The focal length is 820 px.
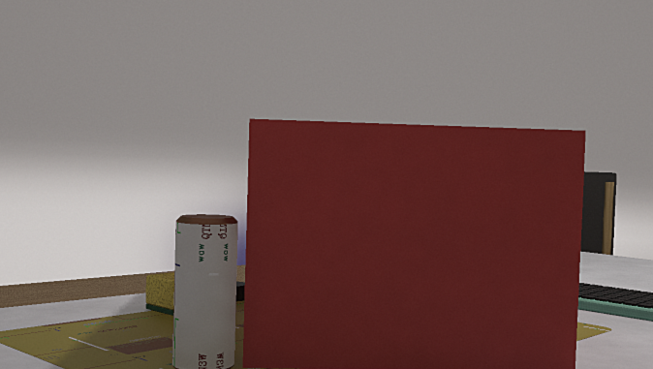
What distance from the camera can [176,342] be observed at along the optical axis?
27.67 inches

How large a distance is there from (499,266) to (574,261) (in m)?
0.07

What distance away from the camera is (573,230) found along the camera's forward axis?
730 millimetres

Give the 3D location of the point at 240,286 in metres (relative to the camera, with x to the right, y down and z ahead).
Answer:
(-0.110, 0.130, 1.053)

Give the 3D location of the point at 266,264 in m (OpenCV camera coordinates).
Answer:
(-0.052, 0.071, 0.724)

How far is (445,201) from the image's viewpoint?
2.383ft

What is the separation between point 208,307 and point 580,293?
58.6 cm

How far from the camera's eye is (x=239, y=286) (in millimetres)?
1051

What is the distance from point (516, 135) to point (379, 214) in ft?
0.47

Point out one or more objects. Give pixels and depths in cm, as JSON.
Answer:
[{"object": "can", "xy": [204, 293], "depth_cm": 69.1}]

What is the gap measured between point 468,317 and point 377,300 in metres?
0.08

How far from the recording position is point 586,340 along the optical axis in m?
0.87

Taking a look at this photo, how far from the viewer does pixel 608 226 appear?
2.54 m

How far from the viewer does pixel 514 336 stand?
0.73 meters

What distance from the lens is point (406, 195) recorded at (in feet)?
2.38
